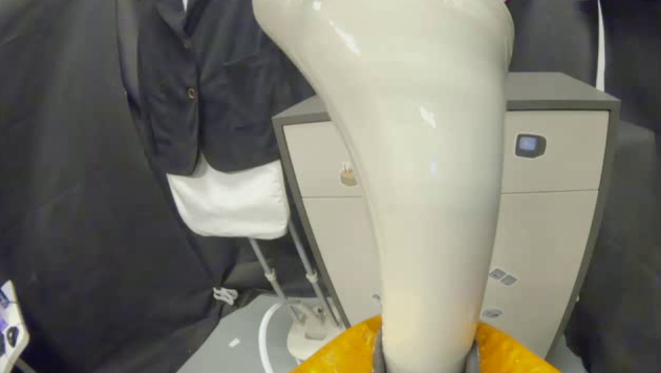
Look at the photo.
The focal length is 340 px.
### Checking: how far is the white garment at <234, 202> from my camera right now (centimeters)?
About 68.8 centimetres.

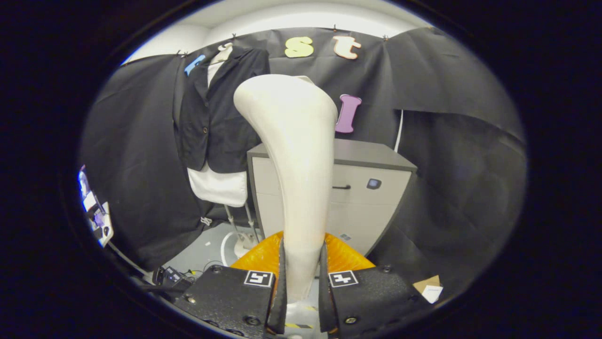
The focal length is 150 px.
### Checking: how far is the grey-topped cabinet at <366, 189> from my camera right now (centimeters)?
About 42.0 centimetres.

